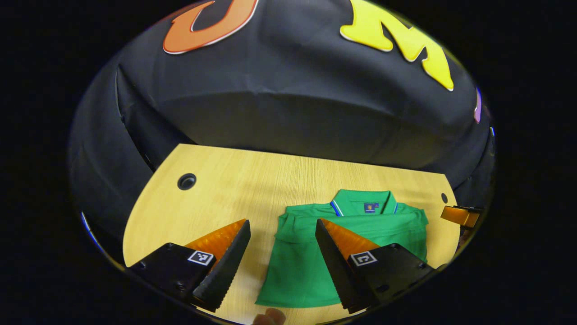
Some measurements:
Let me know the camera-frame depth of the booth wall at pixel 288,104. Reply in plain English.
The booth wall at pixel 288,104 lies at roughly 26.4 centimeters from the camera.
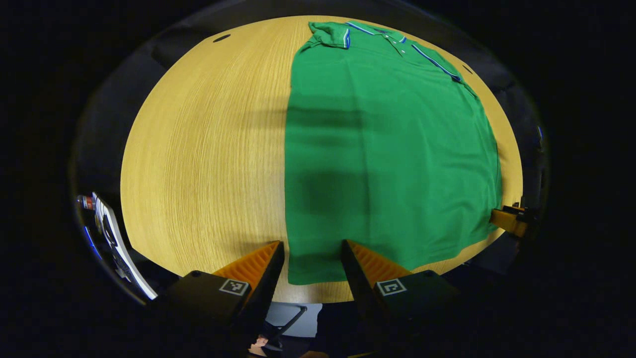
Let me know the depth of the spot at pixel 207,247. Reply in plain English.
The spot at pixel 207,247 lies at roughly 12.9 centimeters from the camera.
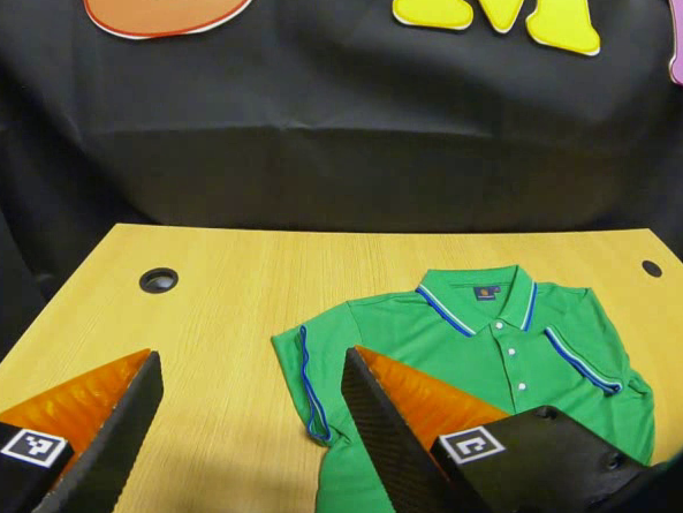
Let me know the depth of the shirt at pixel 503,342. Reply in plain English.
The shirt at pixel 503,342 lies at roughly 38.4 centimeters from the camera.
